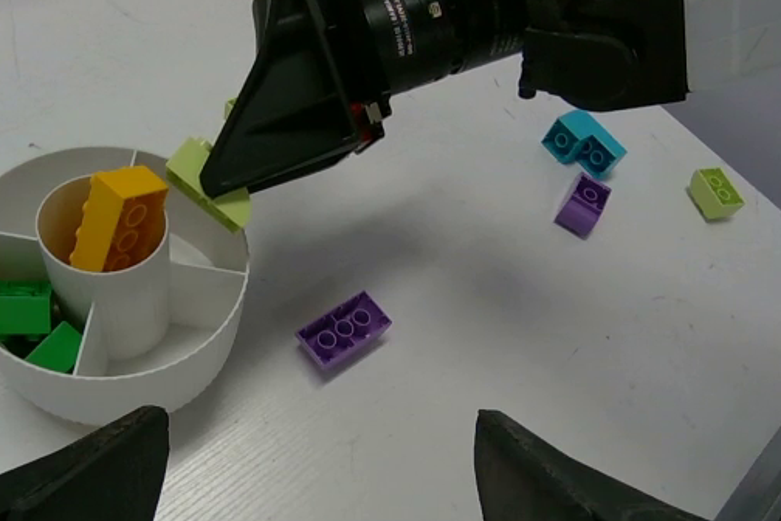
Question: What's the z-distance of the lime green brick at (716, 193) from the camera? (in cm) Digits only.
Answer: 58.8

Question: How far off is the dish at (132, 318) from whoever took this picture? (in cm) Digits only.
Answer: 33.1

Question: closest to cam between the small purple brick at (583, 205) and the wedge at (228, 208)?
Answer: wedge

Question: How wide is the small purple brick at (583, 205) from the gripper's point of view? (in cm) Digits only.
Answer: 3.3

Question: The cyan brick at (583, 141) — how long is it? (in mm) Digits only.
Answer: 71

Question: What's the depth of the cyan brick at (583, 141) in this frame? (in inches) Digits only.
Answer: 22.3

